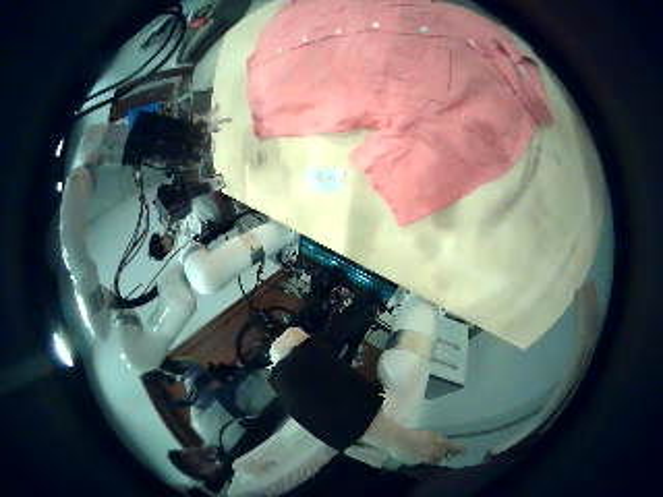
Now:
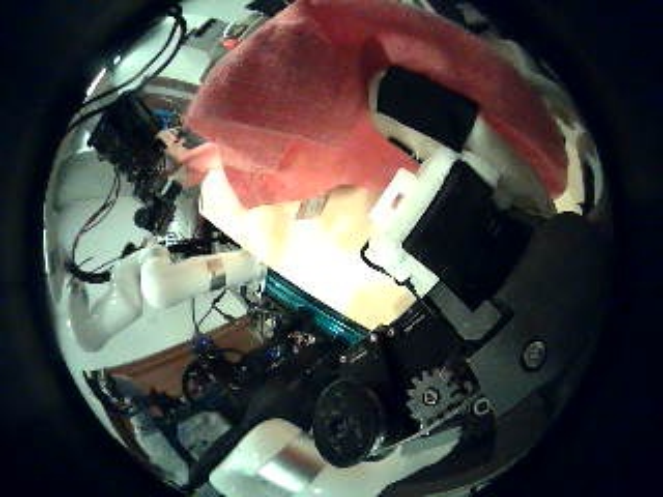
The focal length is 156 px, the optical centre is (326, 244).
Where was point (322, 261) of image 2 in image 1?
[353, 226]
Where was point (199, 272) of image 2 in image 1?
[238, 251]
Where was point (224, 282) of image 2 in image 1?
[263, 253]
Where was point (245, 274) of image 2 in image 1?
[279, 242]
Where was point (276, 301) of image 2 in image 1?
[311, 260]
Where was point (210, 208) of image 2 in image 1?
[228, 184]
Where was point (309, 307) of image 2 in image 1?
[342, 264]
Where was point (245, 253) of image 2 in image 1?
[275, 223]
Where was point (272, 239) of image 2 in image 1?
[301, 207]
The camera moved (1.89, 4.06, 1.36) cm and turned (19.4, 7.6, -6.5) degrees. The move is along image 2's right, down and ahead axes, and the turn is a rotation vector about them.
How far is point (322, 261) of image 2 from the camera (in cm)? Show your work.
Match in image 1: (353, 226)
Lens distortion: small
Without the rotation = (353, 226) rotated by (-19.4, -7.6, 6.5) degrees = (331, 281)
Disparity in y = 281 − 261 = 20 px
Pixels from centre = 281 − 244 = 37 px
Depth = (focal length × move down − pixels from centre × move ahead) / disparity = (156 × 4.06 − 37 × 1.36) / 20 = (633.36 − 50.32) / 20 = 583.04 / 20 = 29.2 cm
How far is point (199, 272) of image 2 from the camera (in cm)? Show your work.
Match in image 1: (238, 251)
Lens distortion: too large to triangulate
Depth by eye ≈ 29.2 cm
